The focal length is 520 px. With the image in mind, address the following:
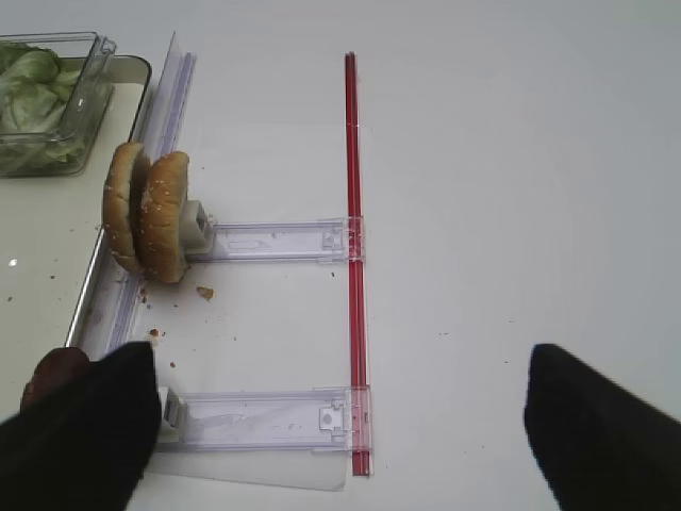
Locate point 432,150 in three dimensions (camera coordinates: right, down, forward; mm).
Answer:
(73, -73, 425)

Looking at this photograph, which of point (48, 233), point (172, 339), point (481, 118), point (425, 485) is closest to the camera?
point (425, 485)

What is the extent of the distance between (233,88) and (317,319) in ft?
0.784

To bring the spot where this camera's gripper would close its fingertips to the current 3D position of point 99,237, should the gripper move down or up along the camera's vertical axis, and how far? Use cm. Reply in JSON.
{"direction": "up", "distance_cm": 3.4}

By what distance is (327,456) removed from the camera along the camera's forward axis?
0.300 m

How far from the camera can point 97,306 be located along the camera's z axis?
350 mm

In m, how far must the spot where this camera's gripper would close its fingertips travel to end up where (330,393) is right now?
0.209

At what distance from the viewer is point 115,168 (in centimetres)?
30.1

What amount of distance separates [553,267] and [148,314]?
0.279 m

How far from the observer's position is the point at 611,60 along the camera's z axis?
48.8 centimetres

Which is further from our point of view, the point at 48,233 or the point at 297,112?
the point at 297,112

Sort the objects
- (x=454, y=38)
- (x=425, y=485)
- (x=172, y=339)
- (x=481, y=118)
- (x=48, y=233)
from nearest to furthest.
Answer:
(x=425, y=485) < (x=172, y=339) < (x=48, y=233) < (x=481, y=118) < (x=454, y=38)

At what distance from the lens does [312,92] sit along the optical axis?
18.31 inches

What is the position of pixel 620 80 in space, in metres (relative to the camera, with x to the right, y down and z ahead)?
(0.250, -0.143, 0.473)

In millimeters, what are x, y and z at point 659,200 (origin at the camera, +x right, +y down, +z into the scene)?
(239, -29, 397)

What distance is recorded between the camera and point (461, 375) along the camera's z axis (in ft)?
1.062

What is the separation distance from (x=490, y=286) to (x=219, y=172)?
8.80 inches

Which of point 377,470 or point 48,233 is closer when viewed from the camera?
point 377,470

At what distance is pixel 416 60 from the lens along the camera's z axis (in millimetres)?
487

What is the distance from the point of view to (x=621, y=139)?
43.2cm

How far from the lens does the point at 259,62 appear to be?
48.8 cm

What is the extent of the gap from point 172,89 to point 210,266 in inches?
7.53

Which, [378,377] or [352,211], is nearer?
[378,377]

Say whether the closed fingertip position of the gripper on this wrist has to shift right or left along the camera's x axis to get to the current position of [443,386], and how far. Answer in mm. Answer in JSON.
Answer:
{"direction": "right", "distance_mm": 61}

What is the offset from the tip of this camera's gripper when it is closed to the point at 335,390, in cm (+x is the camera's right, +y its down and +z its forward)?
(-0.5, 6.0, 20.1)

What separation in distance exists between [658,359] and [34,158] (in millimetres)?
456

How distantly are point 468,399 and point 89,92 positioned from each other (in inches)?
14.29
